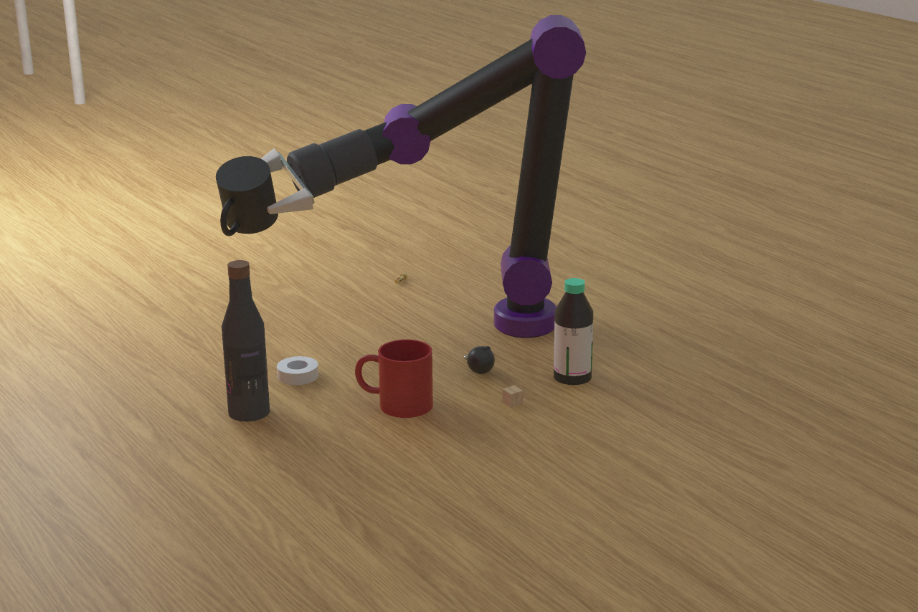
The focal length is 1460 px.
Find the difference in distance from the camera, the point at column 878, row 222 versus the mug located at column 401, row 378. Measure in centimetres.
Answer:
76
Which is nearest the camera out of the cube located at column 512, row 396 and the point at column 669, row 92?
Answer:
cube located at column 512, row 396
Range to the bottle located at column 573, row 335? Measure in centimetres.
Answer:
217
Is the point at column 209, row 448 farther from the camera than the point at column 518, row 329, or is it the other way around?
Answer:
point at column 518, row 329
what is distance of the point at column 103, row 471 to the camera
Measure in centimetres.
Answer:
197
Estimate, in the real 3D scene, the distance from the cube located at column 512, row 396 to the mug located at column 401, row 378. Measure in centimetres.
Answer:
17
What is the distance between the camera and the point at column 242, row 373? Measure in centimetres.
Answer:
207
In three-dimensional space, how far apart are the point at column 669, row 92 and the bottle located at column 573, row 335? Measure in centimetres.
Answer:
174
